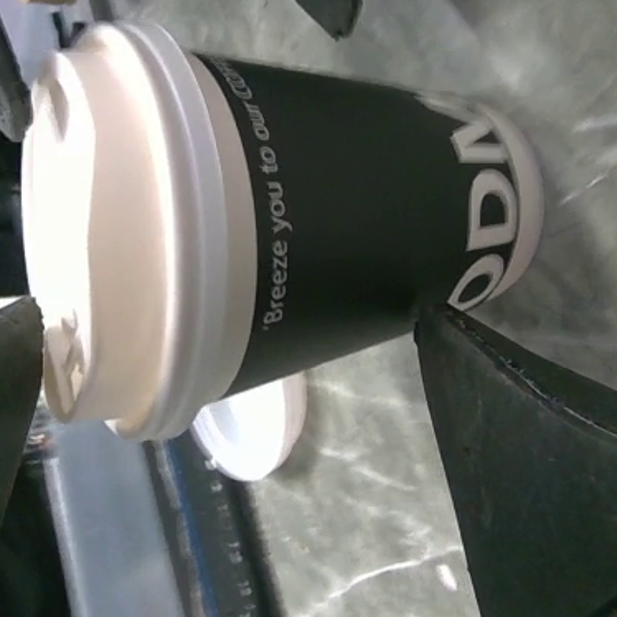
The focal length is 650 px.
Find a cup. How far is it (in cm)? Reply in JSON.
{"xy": [240, 223], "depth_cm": 11.5}
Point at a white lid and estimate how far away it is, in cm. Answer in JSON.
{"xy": [248, 433], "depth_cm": 31.8}
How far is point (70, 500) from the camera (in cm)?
75.5
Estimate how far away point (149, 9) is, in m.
0.41
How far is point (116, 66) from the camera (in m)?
0.12
